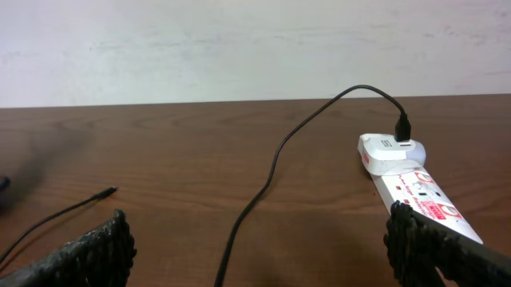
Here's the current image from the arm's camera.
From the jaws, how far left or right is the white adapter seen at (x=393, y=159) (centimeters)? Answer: I'd say 16.7 centimetres to the right.
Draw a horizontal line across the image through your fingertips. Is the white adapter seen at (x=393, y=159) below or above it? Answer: In the image, the white adapter seen at (x=393, y=159) is above the fingertips.
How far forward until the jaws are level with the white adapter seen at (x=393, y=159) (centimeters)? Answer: 20.3 centimetres or so.
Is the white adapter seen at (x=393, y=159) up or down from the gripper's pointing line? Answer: The gripper should go down.
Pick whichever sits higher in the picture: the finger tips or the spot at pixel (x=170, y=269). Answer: The finger tips are higher in the picture.
